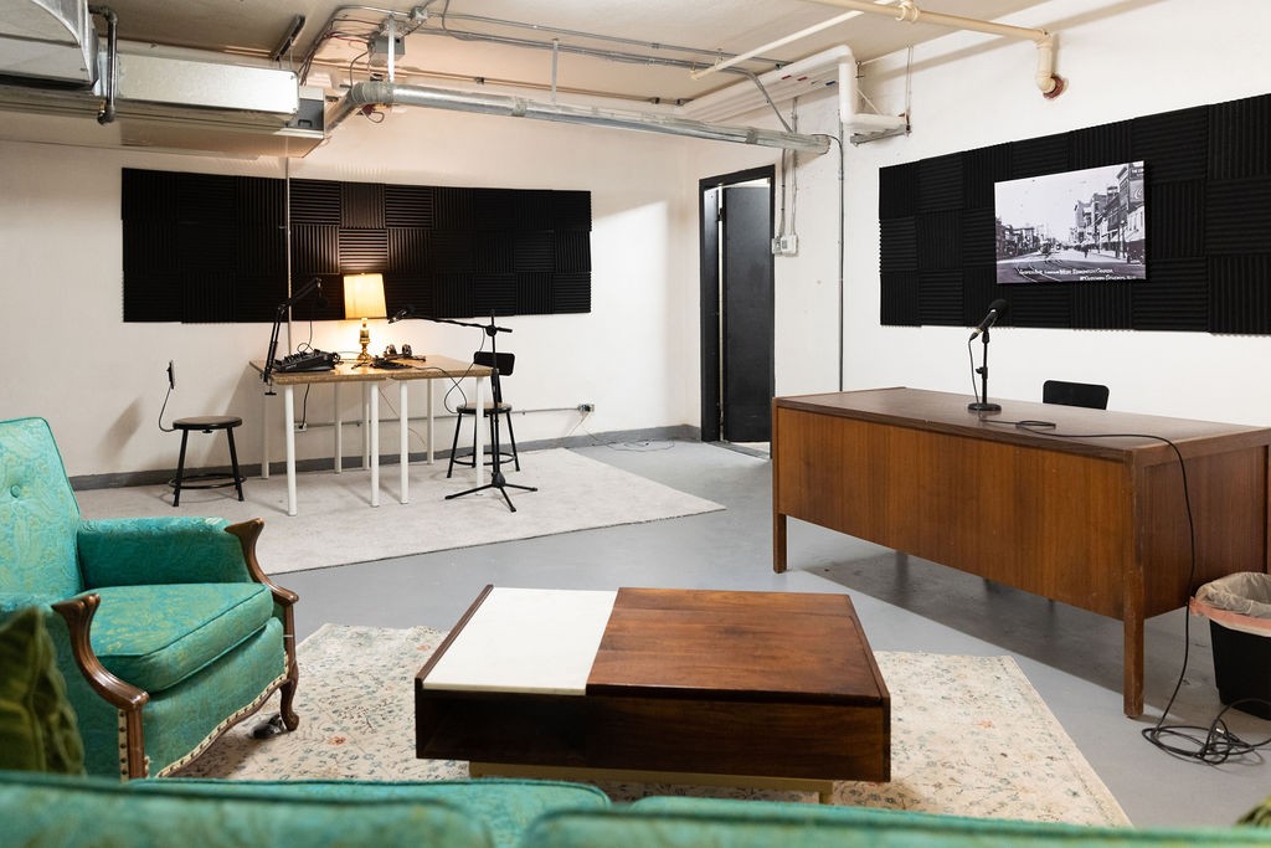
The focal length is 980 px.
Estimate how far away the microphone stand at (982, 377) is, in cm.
393.1
